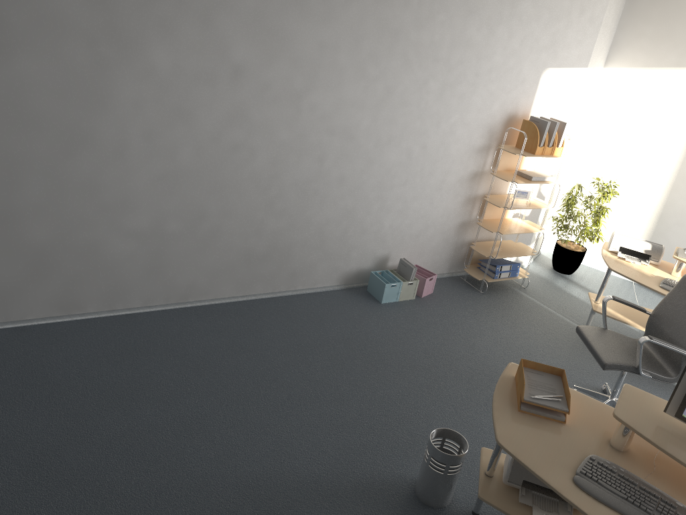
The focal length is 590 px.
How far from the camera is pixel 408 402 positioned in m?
4.00

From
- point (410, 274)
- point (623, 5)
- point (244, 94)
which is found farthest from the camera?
point (623, 5)

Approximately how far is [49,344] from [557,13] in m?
4.86

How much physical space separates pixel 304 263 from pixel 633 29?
4.22 metres

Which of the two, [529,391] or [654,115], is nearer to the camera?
[529,391]

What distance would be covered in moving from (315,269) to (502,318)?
5.73 ft

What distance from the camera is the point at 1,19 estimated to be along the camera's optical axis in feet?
10.7

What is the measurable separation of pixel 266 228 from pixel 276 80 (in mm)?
1140

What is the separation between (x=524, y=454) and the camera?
2587 mm

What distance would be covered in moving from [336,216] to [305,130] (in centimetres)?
83

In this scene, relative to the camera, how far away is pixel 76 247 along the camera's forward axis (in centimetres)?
401

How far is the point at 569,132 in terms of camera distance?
6054 millimetres

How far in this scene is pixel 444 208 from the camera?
5.57m

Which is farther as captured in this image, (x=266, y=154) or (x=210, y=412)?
(x=266, y=154)

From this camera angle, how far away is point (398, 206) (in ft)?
17.3

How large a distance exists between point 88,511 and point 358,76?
11.0 feet

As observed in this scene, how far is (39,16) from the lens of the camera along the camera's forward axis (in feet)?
11.0

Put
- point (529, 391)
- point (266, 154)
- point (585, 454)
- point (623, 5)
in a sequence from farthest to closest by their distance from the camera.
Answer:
point (623, 5), point (266, 154), point (529, 391), point (585, 454)

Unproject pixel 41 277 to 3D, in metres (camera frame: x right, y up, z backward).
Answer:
(-2.02, -0.14, -3.99)

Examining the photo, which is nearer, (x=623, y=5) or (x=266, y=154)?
(x=266, y=154)

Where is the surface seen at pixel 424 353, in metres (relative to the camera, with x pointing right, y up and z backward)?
(0.63, -0.74, -4.58)

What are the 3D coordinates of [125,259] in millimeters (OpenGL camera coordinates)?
(-1546, -17, -4226)

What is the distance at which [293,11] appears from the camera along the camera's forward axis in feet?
13.3
